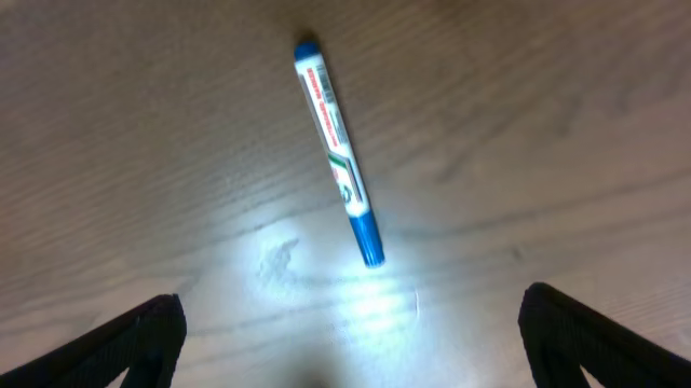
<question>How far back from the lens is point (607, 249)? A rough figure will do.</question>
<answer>0.24 m</answer>
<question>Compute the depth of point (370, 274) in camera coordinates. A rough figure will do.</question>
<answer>0.24 m</answer>
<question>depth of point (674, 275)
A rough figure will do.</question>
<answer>0.25 m</answer>
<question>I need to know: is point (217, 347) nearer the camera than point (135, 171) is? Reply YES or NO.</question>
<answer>NO</answer>
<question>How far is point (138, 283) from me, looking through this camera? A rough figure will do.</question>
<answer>0.24 m</answer>
